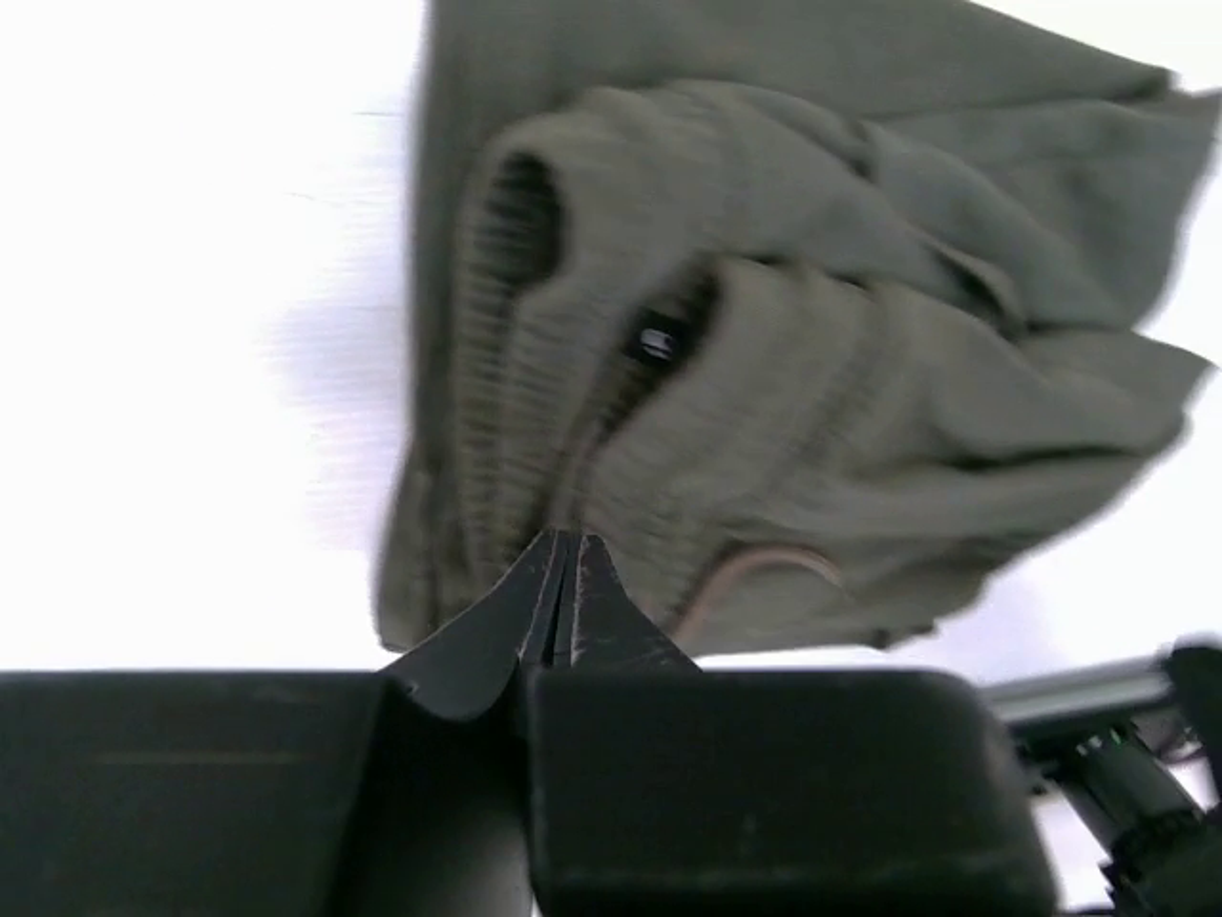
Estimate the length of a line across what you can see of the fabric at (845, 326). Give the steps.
Real size ≈ 22.2 cm
Edge pixels: (412, 321), (1132, 330)
Apparent size = √((1132 - 412)² + (330 - 321)²) = 720 px
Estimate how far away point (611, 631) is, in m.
0.093
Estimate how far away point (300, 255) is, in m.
0.203
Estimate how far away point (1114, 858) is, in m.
0.467
